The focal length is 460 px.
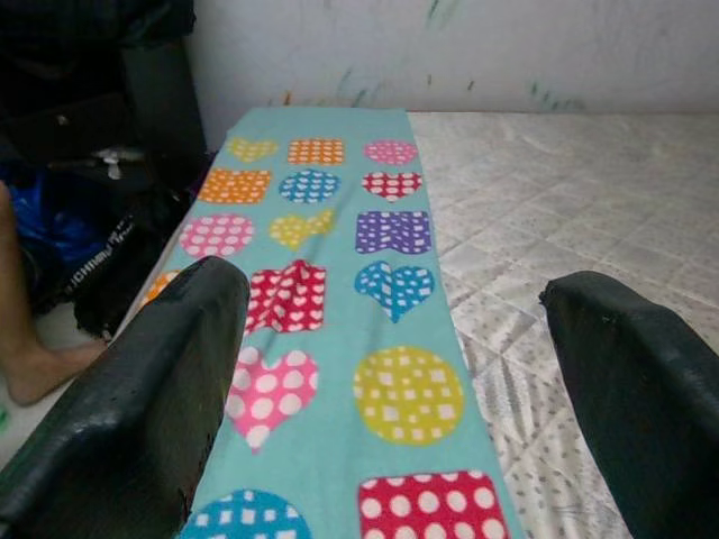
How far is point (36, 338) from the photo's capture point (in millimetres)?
964

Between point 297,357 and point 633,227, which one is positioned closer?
point 297,357

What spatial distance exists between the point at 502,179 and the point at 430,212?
9.13 inches

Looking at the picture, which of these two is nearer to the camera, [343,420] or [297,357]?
[343,420]

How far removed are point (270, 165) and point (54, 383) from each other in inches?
26.65

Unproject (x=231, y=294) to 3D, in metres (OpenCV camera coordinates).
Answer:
(-0.026, 0.006, 0.089)

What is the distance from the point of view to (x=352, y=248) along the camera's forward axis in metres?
0.779

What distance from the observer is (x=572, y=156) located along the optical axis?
43.18 inches

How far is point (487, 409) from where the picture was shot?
0.533 m

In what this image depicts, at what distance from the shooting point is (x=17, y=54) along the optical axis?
2.990 ft

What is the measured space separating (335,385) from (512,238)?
0.445 meters

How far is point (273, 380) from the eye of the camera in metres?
0.555

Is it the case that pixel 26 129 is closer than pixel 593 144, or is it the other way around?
pixel 26 129

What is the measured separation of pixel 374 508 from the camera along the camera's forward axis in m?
0.436

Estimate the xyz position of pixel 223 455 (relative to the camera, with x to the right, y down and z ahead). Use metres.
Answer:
(-0.146, 0.203, 0.477)

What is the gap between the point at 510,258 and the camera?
0.768m

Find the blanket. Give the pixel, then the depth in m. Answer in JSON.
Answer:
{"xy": [338, 224], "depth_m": 0.840}

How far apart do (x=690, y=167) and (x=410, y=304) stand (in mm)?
837
